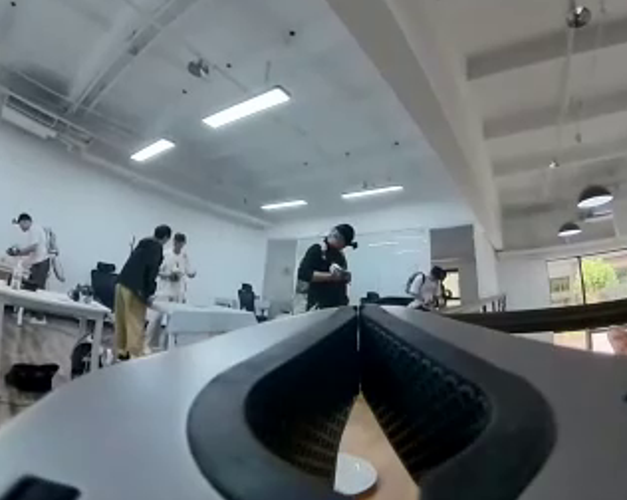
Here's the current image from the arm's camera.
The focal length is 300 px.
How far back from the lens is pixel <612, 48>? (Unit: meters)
roughly 2.017 meters
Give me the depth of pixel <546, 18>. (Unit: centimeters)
roughly 197.1 centimeters
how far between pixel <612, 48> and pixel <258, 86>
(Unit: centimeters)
roughly 481.1 centimeters
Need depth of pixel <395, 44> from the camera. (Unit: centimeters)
roughly 111.1 centimeters
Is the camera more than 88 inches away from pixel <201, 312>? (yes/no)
yes
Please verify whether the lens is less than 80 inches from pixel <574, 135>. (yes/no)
no
